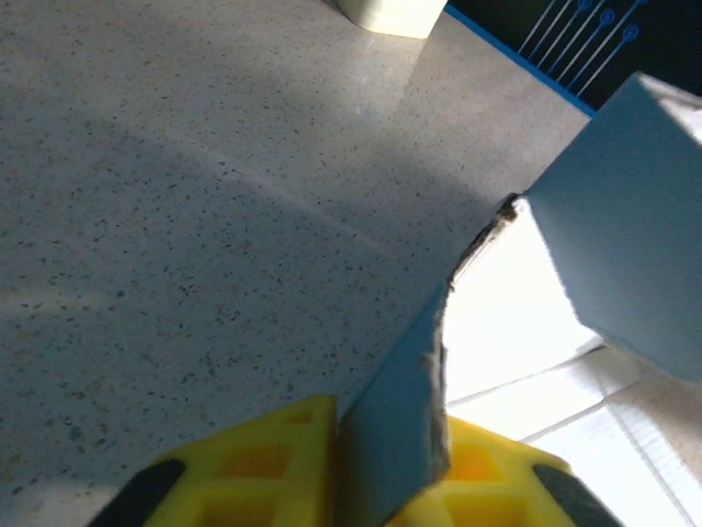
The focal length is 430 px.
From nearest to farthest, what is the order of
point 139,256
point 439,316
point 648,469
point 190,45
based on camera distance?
point 439,316 → point 139,256 → point 648,469 → point 190,45

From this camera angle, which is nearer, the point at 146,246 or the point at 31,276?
the point at 31,276

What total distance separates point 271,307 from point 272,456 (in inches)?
6.08

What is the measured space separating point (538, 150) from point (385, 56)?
7.50 inches

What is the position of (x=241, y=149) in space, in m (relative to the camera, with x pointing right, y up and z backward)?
(-0.073, 0.076, -0.286)

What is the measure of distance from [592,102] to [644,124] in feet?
2.177

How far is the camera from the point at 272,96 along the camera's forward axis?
1.101 feet

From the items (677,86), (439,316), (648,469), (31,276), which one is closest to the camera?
(439,316)

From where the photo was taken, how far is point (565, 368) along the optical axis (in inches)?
10.63

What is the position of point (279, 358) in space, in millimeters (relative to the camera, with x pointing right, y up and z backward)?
(-35, -46, -207)

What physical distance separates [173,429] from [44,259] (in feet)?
0.329

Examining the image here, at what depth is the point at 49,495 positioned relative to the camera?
0.479 feet

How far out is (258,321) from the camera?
215 mm

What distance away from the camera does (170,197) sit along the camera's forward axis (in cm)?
24.2

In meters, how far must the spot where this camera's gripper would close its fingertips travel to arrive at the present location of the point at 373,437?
0.027

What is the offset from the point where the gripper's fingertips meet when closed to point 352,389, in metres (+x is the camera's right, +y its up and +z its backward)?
(0.000, -0.028, -0.117)

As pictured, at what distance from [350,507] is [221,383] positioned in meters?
0.139

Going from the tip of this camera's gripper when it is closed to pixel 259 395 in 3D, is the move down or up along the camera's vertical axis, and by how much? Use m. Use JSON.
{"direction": "down", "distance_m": 0.026}

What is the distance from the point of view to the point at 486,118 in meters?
0.452

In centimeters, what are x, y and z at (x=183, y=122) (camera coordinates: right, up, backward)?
(-11.1, 9.3, -28.2)

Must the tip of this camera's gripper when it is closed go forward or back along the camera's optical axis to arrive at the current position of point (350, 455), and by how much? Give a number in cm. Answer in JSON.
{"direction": "back", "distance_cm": 2.0}

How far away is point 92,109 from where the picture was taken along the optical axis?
0.260 meters

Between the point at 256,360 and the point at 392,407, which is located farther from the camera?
the point at 256,360

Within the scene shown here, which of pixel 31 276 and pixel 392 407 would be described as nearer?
pixel 392 407

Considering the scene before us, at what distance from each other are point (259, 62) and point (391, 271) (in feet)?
0.732

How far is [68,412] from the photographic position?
16.2 cm

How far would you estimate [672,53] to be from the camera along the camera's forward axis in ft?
1.775
